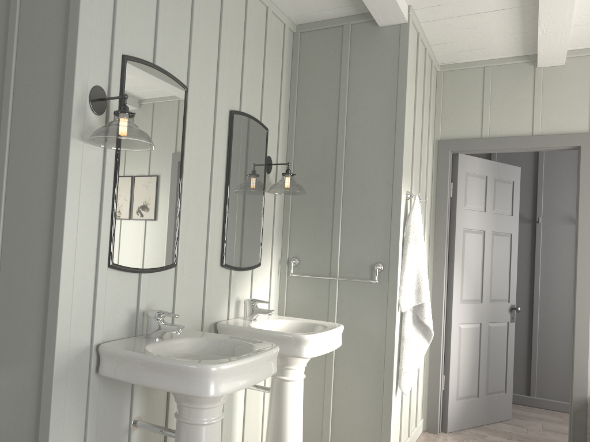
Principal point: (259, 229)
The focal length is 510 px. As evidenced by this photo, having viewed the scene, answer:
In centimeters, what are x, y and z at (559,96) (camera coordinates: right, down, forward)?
(208, -92, 354)

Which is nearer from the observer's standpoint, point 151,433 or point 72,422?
point 72,422

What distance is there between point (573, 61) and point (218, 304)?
2963mm

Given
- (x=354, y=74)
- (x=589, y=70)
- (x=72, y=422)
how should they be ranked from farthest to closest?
(x=589, y=70) > (x=354, y=74) > (x=72, y=422)

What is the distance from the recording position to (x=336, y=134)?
3.21 m

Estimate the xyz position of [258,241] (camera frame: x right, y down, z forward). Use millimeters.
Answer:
(-2, 74, 3011)

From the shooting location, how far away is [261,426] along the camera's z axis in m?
3.15

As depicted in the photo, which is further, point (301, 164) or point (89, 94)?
point (301, 164)

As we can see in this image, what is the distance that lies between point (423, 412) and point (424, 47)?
264cm

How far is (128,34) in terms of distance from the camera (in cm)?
203

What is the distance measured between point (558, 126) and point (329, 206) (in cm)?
176

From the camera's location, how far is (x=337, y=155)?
10.4 ft

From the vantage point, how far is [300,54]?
3.36 m

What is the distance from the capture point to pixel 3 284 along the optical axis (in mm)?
1919

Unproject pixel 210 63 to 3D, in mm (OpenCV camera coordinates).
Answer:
(-245, -825, 2536)

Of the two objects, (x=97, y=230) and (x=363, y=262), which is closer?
(x=97, y=230)

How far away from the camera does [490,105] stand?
12.3 feet

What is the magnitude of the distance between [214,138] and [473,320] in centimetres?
260

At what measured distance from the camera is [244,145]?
9.25 ft

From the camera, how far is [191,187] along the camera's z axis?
243cm

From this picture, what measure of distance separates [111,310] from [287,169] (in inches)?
57.5

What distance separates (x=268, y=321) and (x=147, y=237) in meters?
1.02

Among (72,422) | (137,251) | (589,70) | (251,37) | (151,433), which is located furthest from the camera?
(589,70)
